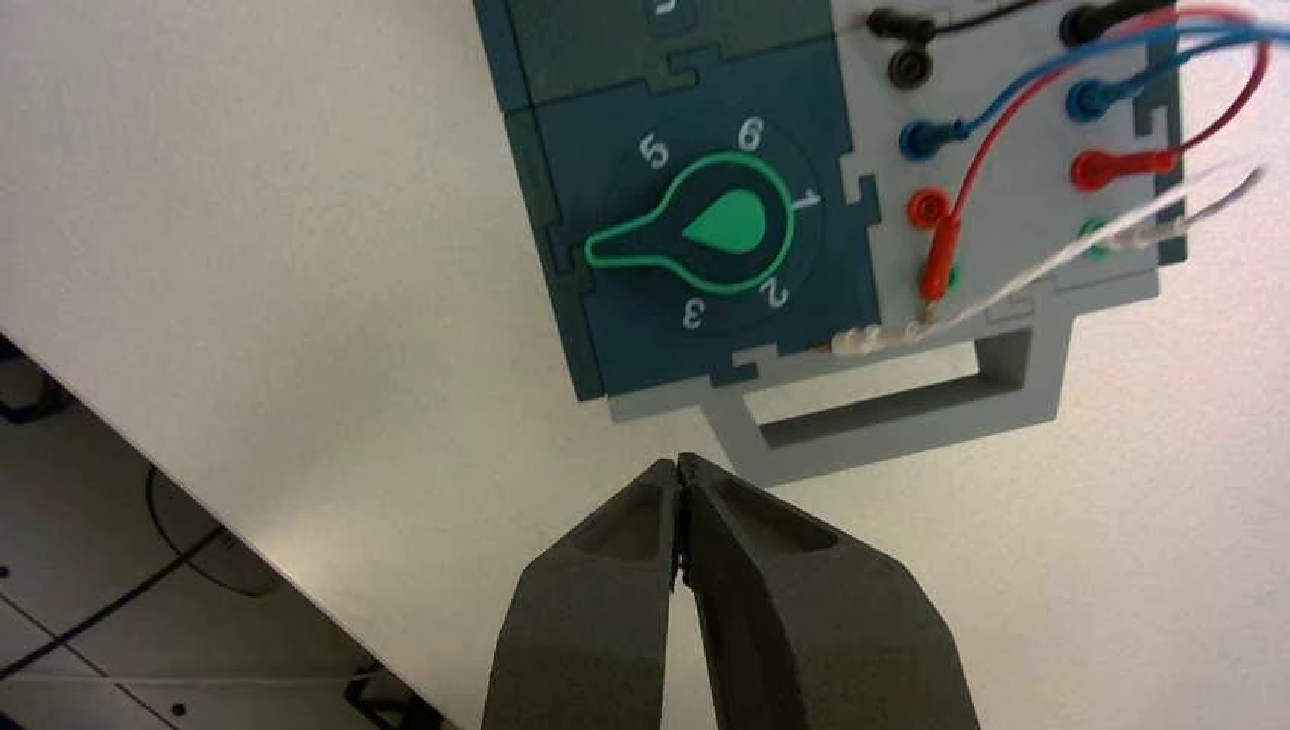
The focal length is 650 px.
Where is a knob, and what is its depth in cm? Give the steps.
Pixel: (715, 228)
Edge pixels: (665, 191), (737, 292)
Size in the image = √((737 − 665)² + (292 − 191)²) = 124 px
Actual size ≈ 3.8 cm
Depth = focal length × actual size ÷ size in the image = 650 × 3.8 ÷ 124 = 19.9 cm
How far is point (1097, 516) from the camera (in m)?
0.338
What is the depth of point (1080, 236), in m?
0.219
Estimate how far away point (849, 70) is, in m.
0.207
